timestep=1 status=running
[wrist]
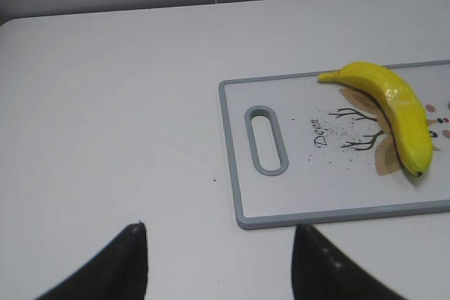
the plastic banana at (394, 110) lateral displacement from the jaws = Right: 20.5cm.
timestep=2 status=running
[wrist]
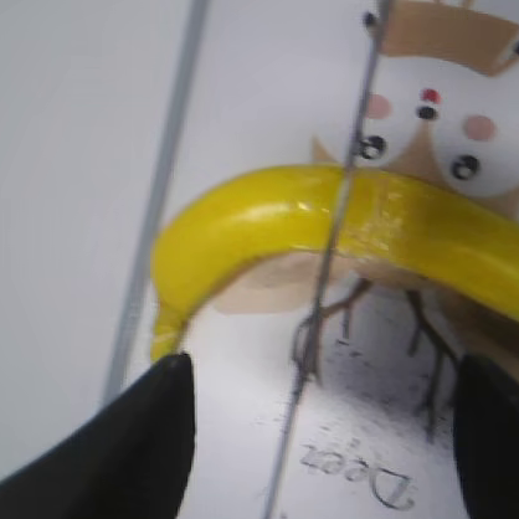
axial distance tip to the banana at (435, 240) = 10.6cm.
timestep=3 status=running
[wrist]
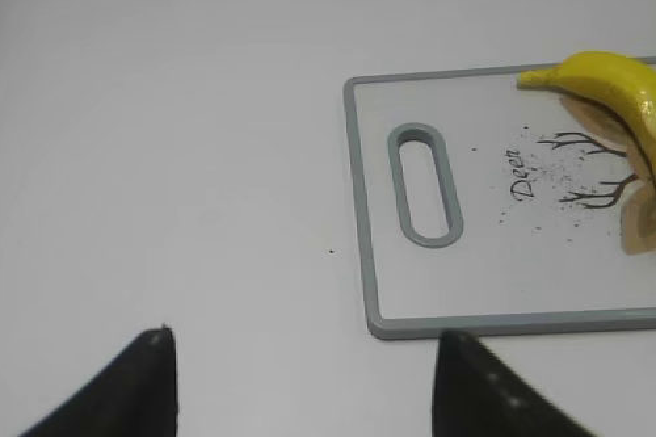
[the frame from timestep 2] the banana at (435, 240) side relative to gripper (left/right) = Right.
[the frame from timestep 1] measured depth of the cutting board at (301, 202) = 38.6cm.
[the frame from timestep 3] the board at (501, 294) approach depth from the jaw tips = 24.1cm.
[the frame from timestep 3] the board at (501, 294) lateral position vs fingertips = Right: 12.0cm.
